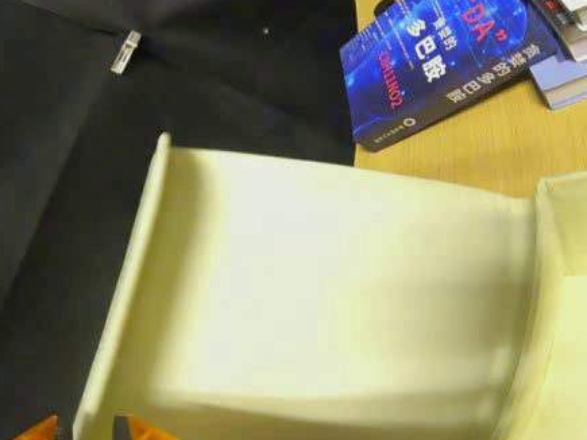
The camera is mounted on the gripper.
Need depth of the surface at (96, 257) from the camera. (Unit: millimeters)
About 697 mm from the camera.

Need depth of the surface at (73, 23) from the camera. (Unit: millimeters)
About 733 mm from the camera.

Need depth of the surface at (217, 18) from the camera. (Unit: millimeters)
About 760 mm from the camera.

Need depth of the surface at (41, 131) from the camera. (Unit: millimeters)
About 674 mm from the camera.

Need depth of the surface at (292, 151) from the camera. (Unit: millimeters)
About 856 mm from the camera.

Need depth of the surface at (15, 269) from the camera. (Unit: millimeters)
About 620 mm from the camera.

